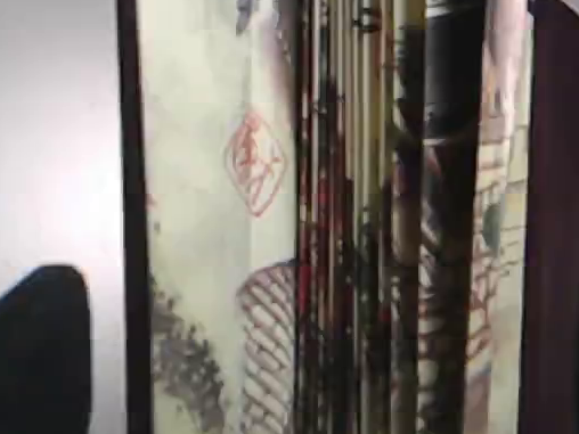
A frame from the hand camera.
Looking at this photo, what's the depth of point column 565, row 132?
22.4 cm
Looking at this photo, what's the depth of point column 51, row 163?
40.0 cm
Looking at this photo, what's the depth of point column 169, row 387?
14.8 cm
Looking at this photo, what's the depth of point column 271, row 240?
16.9 cm
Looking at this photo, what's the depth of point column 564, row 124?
22.5 cm
